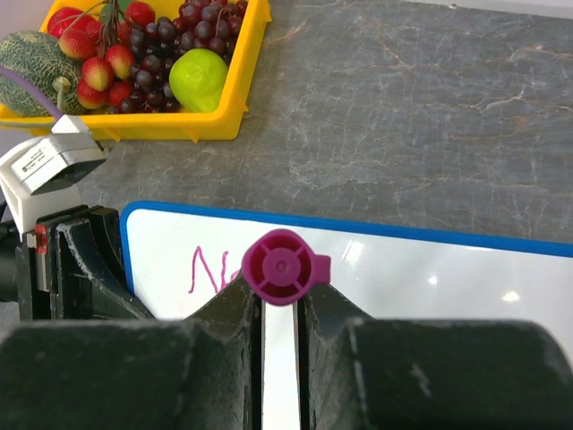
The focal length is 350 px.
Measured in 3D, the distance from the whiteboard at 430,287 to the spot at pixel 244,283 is 12.8 centimeters.
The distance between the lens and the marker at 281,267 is 7.9 centimeters.
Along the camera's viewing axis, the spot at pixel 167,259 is 24.8 centimeters out.
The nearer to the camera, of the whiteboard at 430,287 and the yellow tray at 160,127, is the whiteboard.
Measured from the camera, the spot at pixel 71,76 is 45.9 centimeters away.
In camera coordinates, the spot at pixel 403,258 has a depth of 19.3 centimeters.
